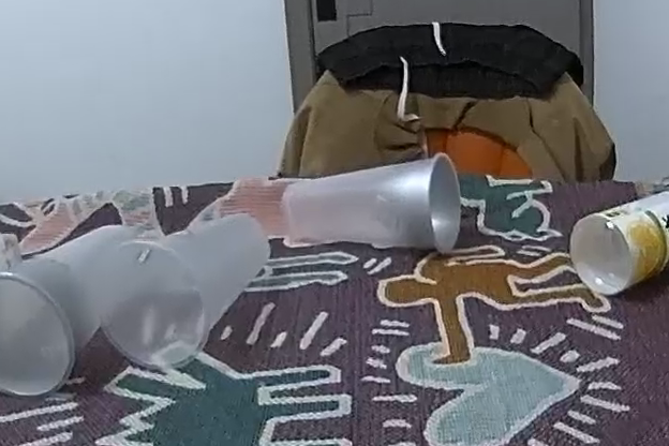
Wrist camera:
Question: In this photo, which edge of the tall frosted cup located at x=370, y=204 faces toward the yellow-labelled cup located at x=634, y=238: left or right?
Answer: right

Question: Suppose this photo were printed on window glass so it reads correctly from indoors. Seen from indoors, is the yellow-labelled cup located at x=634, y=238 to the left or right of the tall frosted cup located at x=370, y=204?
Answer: right

